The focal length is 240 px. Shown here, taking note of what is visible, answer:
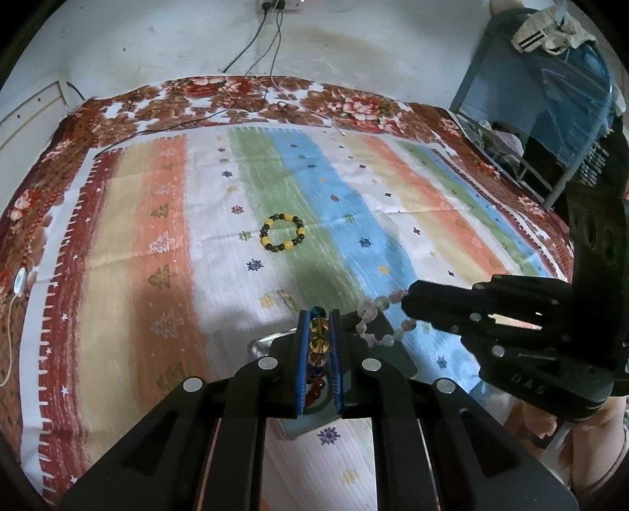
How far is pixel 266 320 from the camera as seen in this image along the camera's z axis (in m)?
0.279

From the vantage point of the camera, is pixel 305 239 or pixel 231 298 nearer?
pixel 231 298

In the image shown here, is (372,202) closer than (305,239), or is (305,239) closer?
(305,239)

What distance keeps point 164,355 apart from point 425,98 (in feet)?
5.234

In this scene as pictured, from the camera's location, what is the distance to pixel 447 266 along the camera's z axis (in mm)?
426

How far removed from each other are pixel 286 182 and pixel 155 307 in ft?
1.106

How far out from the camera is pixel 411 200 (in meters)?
0.548

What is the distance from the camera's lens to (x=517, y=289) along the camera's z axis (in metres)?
0.127

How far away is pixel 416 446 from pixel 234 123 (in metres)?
0.765

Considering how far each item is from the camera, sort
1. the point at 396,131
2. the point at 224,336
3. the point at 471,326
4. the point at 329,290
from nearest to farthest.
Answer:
1. the point at 471,326
2. the point at 224,336
3. the point at 329,290
4. the point at 396,131

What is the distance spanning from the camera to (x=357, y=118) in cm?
86.9

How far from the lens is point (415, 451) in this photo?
41mm

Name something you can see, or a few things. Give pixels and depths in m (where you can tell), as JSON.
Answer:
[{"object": "pale pink bead bracelet", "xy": [379, 322]}, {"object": "floral blanket", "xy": [236, 102], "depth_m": 0.691}, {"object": "striped cloth", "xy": [157, 275], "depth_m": 0.272}, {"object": "multicoloured bead bracelet", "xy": [319, 332]}, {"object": "blue rack", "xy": [550, 98]}, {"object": "red bead bracelet", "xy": [315, 389]}]

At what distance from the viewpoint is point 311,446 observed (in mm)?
193

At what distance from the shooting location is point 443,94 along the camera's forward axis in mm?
1090

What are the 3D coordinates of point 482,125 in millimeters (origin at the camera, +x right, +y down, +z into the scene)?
(1093, -895, 1150)

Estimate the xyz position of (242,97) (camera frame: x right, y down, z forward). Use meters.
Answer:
(-0.284, -0.606, 0.721)

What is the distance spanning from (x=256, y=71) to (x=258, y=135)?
0.524 m
